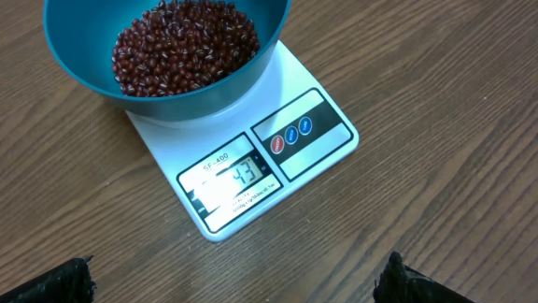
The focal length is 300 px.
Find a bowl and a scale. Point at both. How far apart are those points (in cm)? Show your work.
Bowl: pixel (84, 22), depth ≈ 23.5 cm
Scale: pixel (237, 157), depth ≈ 24.9 cm
Gap across the image ≈ 15.9 cm
Depth gap = 24.9 − 23.5 = 1.4 cm
Total distance = √(gap across the image² + depth gap²) = √(15.9² + 1.4²) = 16.0 cm
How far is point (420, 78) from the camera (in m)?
0.28
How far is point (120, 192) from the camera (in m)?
0.27
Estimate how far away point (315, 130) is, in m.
0.25
